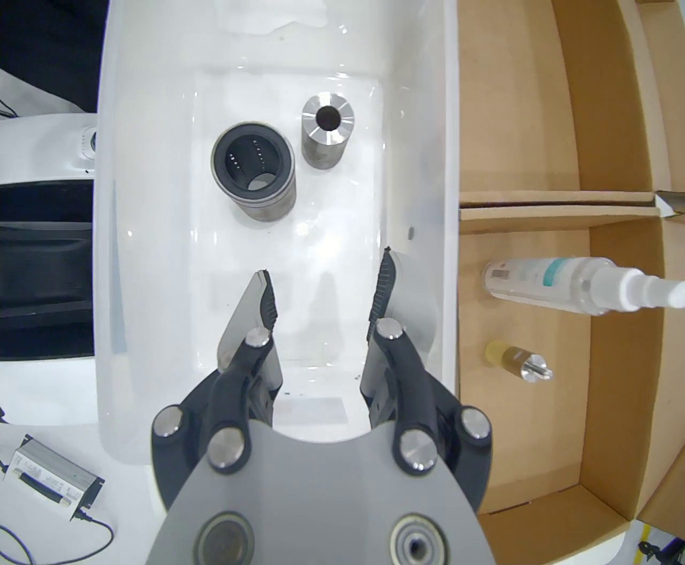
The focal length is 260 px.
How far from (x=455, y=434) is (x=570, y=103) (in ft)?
1.214

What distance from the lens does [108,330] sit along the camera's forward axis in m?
0.124

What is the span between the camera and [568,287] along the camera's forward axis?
0.164 metres

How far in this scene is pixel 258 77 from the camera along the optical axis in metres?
0.222

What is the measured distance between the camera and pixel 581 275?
0.520ft

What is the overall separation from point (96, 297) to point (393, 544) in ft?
0.512

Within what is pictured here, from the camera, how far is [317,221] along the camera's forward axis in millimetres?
232

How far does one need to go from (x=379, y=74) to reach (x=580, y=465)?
0.488m

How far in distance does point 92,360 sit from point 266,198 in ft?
1.636

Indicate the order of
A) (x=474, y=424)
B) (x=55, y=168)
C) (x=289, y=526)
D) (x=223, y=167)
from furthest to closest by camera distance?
(x=55, y=168) → (x=223, y=167) → (x=474, y=424) → (x=289, y=526)

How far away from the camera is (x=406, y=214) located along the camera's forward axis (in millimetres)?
198

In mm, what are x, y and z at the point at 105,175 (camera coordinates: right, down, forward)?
(-116, -48, 123)

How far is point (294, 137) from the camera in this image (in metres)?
0.227

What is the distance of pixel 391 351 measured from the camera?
0.083 metres

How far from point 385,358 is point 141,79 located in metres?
0.214

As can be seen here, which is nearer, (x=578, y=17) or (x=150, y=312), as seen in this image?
(x=150, y=312)

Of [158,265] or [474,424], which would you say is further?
[158,265]

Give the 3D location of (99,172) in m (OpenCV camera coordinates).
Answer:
(-0.118, -0.049, 0.122)

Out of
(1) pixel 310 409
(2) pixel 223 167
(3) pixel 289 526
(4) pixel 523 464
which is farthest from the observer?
(4) pixel 523 464

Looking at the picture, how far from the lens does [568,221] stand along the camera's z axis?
0.209 m

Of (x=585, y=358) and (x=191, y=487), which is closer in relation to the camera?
(x=191, y=487)

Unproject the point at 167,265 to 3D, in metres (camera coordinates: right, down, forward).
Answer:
(-0.127, -0.004, 0.192)

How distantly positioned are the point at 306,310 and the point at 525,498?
333 millimetres
